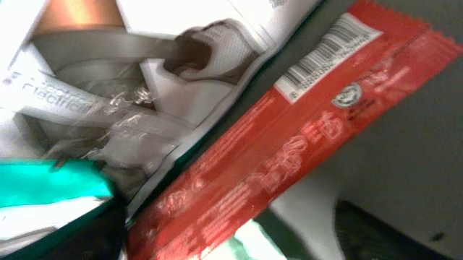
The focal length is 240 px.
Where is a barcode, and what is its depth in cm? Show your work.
Position in the image: (349, 35)
Edge pixels: (278, 89), (362, 23)
Size in the image = √((362 - 278)² + (89 - 23)²) = 107 px
True size ≈ 3.2 cm
Distance = focal length · true size / size in the image = 240 · 3.2 / 107 = 7.2 cm
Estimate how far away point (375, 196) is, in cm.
8.7
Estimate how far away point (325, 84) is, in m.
0.071
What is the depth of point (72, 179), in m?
0.072
